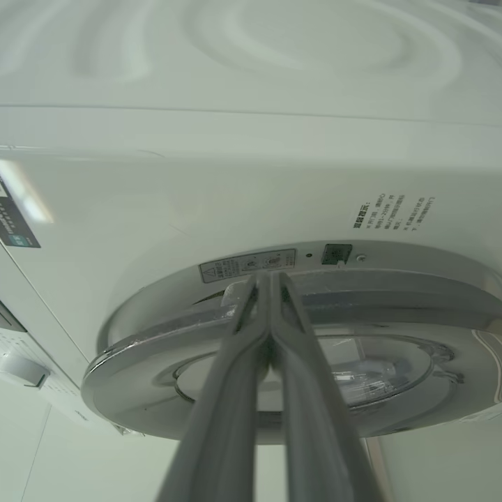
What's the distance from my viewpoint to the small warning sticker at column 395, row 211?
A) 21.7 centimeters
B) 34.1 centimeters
A
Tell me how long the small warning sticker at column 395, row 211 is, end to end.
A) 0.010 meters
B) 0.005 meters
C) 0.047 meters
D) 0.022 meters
C
